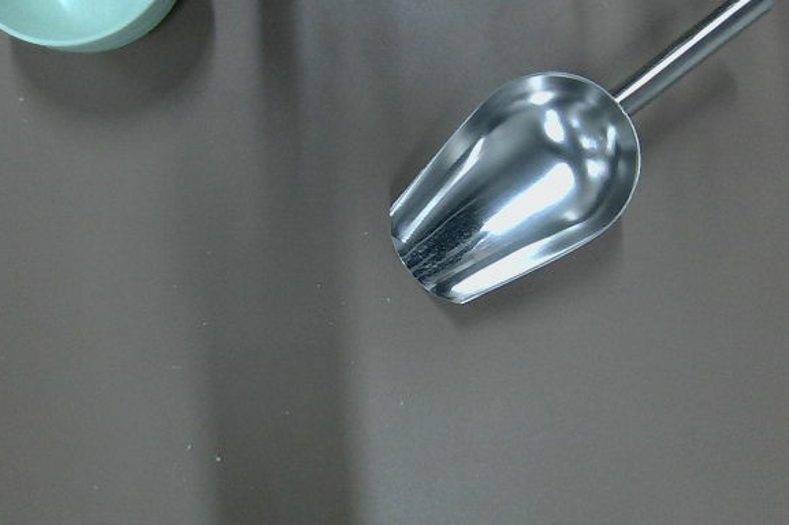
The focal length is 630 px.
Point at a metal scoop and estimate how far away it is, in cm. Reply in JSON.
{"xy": [536, 175], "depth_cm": 36.2}
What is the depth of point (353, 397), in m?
0.382
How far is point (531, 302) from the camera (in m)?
0.379
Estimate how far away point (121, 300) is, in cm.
39.5
